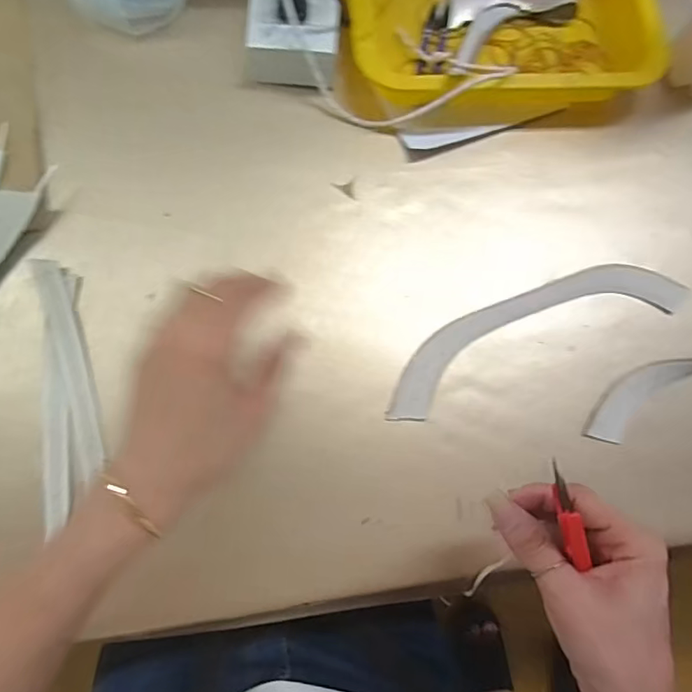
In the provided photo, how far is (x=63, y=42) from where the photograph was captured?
407mm

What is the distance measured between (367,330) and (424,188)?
128mm

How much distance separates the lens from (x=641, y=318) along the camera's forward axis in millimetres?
420

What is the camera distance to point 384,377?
1.280ft

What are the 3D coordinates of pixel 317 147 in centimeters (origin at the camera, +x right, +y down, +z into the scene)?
(-2.4, -16.1, 42.0)

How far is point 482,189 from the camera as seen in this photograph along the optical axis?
43.3 centimetres

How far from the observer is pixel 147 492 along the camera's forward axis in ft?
0.819

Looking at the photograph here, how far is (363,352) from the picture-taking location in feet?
1.294

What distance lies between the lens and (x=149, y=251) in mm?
386

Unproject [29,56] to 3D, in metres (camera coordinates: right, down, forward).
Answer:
(-0.254, -0.231, 0.409)

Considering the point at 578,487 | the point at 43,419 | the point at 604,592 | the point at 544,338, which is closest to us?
the point at 604,592

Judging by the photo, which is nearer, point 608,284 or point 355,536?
point 355,536

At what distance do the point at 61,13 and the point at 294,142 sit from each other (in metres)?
0.215

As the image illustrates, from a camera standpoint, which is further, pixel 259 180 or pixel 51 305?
pixel 259 180

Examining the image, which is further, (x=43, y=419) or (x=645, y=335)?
(x=645, y=335)

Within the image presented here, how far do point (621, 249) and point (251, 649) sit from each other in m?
0.436

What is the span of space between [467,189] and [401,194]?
0.188ft

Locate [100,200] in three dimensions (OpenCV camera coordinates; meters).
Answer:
(-0.188, -0.111, 0.388)

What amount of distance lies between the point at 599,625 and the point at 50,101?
0.503 m

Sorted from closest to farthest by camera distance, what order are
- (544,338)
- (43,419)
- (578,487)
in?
(578,487), (43,419), (544,338)

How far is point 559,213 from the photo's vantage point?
439 mm

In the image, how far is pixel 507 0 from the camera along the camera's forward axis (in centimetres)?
46.1

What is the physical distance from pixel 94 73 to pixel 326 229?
22.2cm
